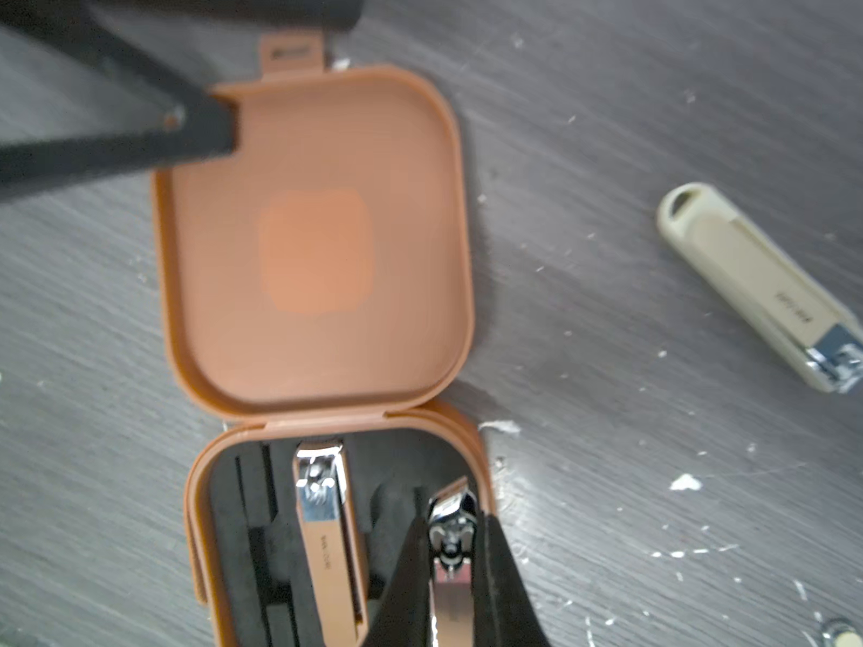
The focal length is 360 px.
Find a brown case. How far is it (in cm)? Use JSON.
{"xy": [313, 246], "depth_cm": 12.8}
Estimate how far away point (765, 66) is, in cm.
12.1
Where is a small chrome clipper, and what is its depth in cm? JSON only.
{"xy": [806, 324], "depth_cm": 11.8}
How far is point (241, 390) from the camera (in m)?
0.131
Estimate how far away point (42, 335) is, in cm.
14.0
